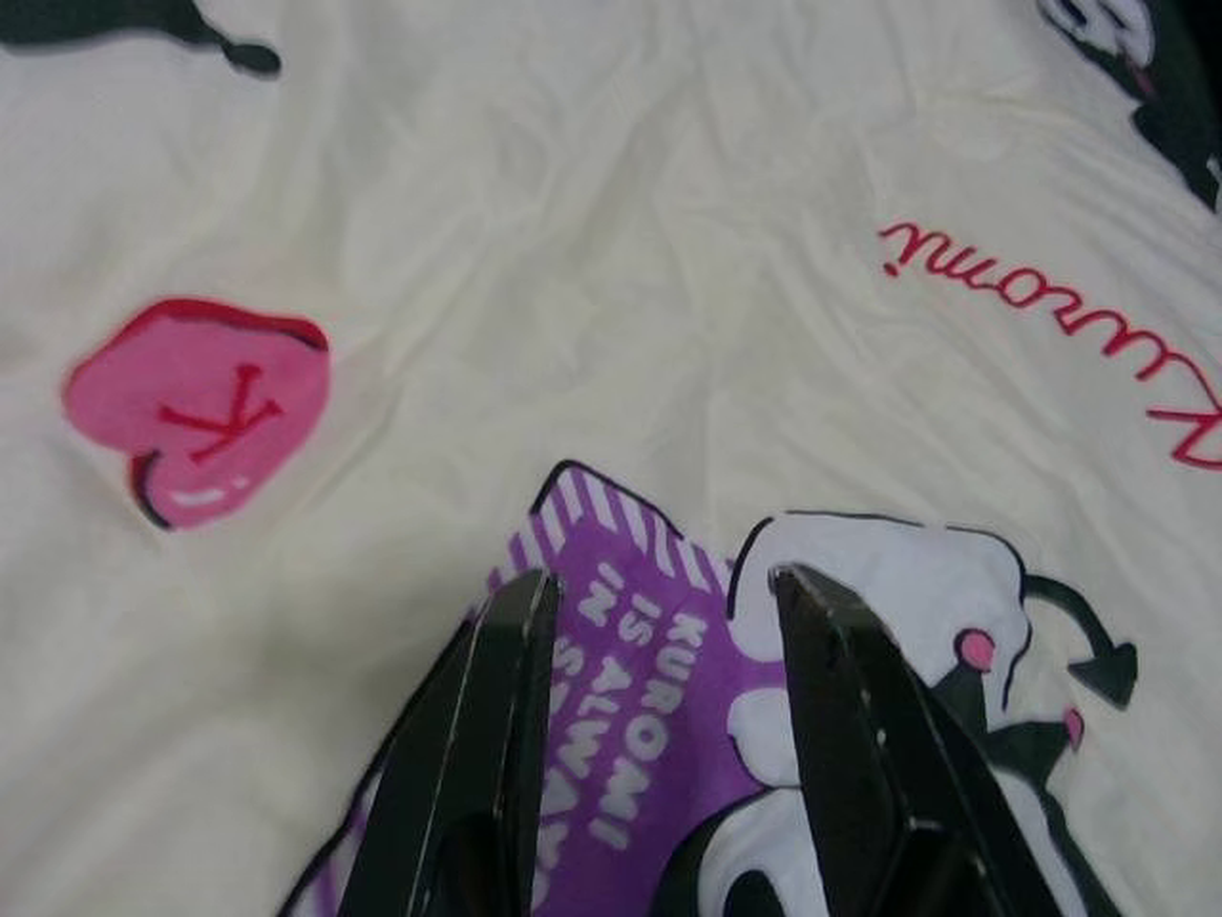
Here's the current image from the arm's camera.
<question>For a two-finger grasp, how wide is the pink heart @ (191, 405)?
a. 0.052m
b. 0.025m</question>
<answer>a. 0.052m</answer>
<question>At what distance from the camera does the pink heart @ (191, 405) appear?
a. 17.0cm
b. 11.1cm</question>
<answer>a. 17.0cm</answer>
